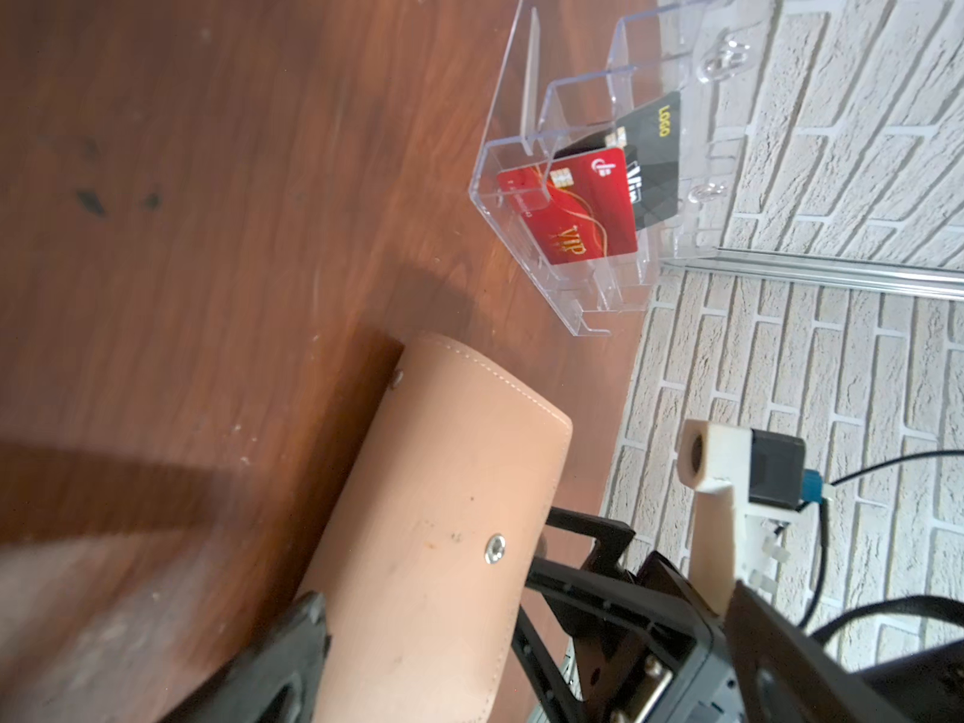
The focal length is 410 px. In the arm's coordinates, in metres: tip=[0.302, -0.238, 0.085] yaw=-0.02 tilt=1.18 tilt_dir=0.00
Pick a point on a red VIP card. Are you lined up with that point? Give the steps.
Red VIP card: at (584, 227)
Spot straight below the gripper: (376, 541)
Offset right in the image ≈ 0.155 m
Offset up in the image ≈ 0.059 m
Image right, in the arm's axes = (cos(yaw), sin(yaw)) = (cos(-0.02), sin(-0.02)) = (1.000, -0.020)
Image up, in the arm's axes = (-sin(yaw), cos(yaw)) = (0.020, 1.000)
Move = offset right · image right + offset up · image up = 0.155 · (1.000, -0.020) + 0.059 · (0.020, 1.000) = (0.156, 0.056) m
New position = tip + move = (0.302, -0.238) + (0.156, 0.056) = (0.458, -0.182) m
Distance to move = √(0.156² + 0.056²) = 0.166 m
Lined up (within 0.02 m)? 0.166 ≥ 0.02, so no
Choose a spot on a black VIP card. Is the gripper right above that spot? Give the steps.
Black VIP card: at (644, 134)
Spot straight below the gripper: (376, 541)
Offset right in the image ≈ 0.139 m
Offset up in the image ≈ 0.098 m
Image right, in the arm's axes = (cos(yaw), sin(yaw)) = (cos(-0.02), sin(-0.02)) = (1.000, -0.020)
Image up, in the arm's axes = (-sin(yaw), cos(yaw)) = (0.020, 1.000)
Move = offset right · image right + offset up · image up = 0.139 · (1.000, -0.020) + 0.098 · (0.020, 1.000) = (0.141, 0.095) m
New position = tip + move = (0.302, -0.238) + (0.141, 0.095) = (0.443, -0.143) m
Distance to move = √(0.141² + 0.095²) = 0.170 m
Lined up (within 0.02 m)? 0.170 ≥ 0.02, so no
